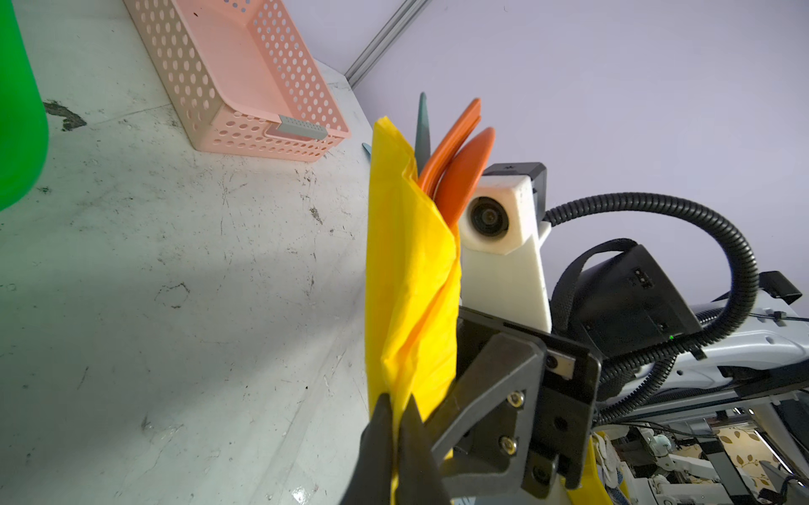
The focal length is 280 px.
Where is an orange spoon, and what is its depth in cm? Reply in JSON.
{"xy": [464, 171], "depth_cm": 9.4}
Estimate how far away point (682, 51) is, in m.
0.508
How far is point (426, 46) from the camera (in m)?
0.712
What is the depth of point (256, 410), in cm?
25.0
